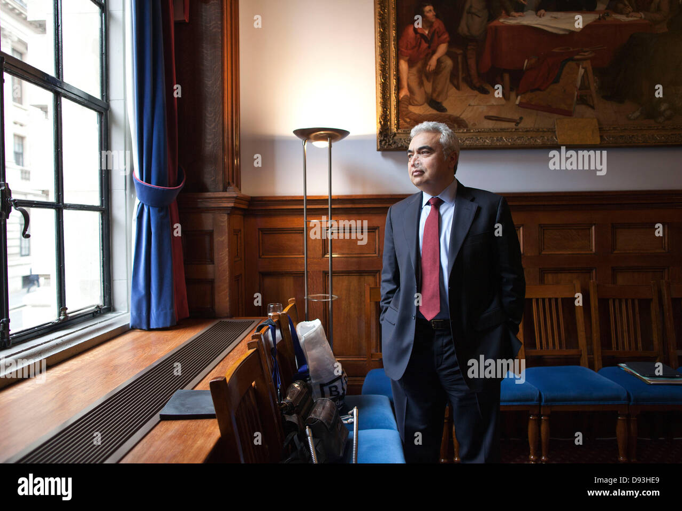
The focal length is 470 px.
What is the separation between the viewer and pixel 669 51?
3.54 meters

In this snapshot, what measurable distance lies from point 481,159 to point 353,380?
1.99 metres

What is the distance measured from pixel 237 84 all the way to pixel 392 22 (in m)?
1.28

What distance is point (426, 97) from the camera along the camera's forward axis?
3.57 meters

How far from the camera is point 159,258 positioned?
281 centimetres

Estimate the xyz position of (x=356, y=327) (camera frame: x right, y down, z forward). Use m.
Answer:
(0.12, 0.56, 3.64)

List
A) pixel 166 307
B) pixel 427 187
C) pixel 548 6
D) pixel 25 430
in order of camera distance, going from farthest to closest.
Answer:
pixel 548 6 > pixel 166 307 > pixel 427 187 > pixel 25 430

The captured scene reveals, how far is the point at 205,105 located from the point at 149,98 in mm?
556

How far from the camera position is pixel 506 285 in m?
2.05

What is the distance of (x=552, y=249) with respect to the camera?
11.7 ft

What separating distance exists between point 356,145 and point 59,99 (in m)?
2.01

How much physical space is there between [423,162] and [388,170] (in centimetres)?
157

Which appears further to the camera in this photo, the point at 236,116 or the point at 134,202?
the point at 236,116

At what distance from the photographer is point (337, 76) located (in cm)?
365

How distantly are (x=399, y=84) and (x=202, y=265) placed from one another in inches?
78.8

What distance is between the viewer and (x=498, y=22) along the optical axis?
3.52m

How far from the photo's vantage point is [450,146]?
2.11m

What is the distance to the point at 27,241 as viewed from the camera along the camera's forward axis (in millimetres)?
2170

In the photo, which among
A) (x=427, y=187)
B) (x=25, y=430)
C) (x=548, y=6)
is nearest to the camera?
(x=25, y=430)

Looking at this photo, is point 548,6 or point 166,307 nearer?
point 166,307

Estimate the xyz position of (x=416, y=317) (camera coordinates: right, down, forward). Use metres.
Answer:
(0.34, 0.28, 2.08)

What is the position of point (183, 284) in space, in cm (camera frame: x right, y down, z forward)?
(-103, 19, 303)

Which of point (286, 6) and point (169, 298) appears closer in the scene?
point (169, 298)
